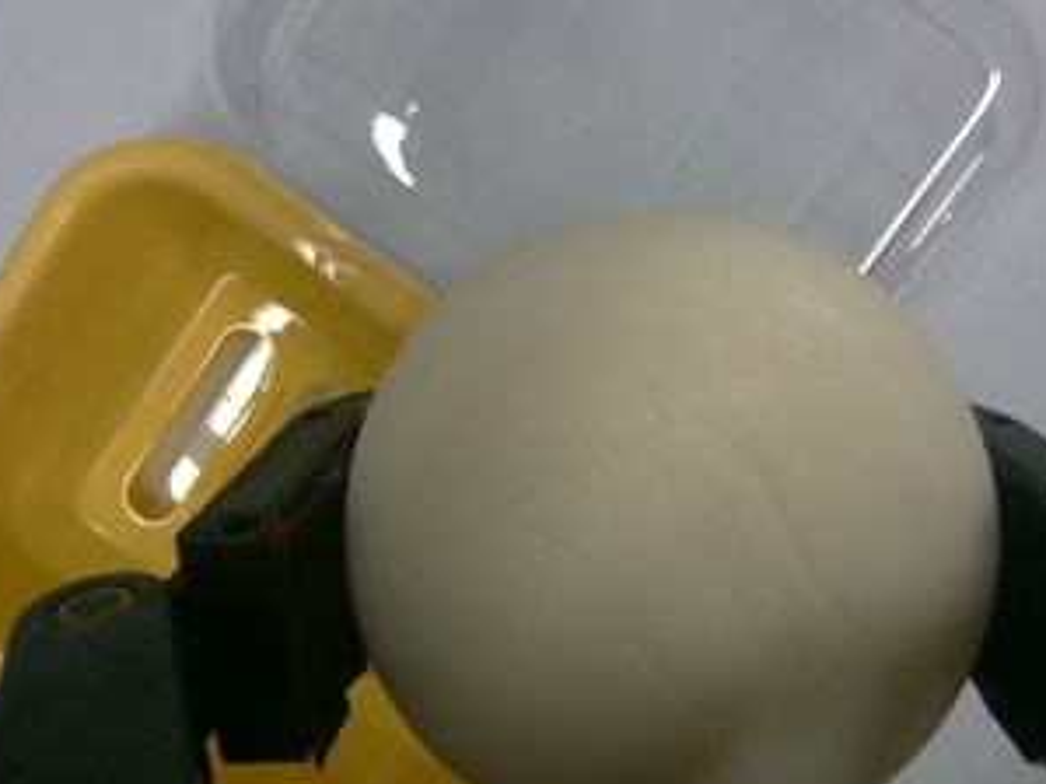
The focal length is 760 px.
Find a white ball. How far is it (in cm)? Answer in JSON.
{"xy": [673, 547], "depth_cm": 6.6}
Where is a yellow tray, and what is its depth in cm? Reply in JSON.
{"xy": [187, 306], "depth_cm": 14.0}
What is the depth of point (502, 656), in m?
0.07
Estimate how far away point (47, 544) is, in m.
0.14
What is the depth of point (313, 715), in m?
0.07
